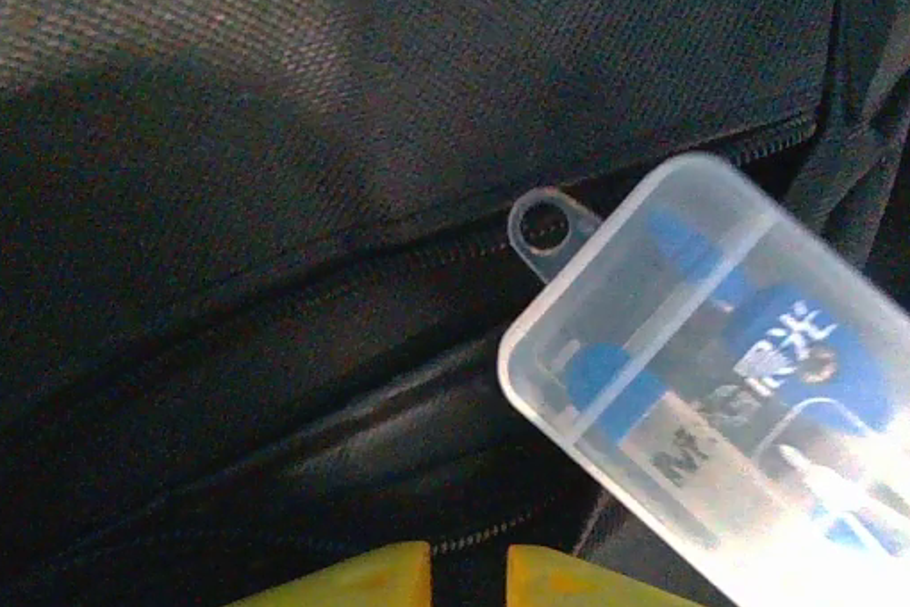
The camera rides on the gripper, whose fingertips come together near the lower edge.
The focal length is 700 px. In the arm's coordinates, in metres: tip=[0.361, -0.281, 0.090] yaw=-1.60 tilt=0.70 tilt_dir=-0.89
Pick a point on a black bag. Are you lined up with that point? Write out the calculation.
Black bag: at (215, 149)
Spot straight below the gripper: (439, 564)
Offset right in the image: about -0.031 m
Offset up in the image: about 0.056 m
Image right, in the arm's axes = (cos(yaw), sin(yaw)) = (cos(-1.60), sin(-1.60)) = (-0.029, -1.000)
Image up, in the arm's axes = (-sin(yaw), cos(yaw)) = (1.000, -0.029)
Move = offset right * image right + offset up * image up = -0.031 * (-0.029, -1.000) + 0.056 * (1.000, -0.029) = (0.057, 0.029) m
New position = tip + move = (0.361, -0.281) + (0.057, 0.029) = (0.418, -0.252) m
Length of the move = sqrt(0.057^2 + 0.029^2) = 0.064 m
Lined up (within 0.02 m)? 0.064 >= 0.02, so no
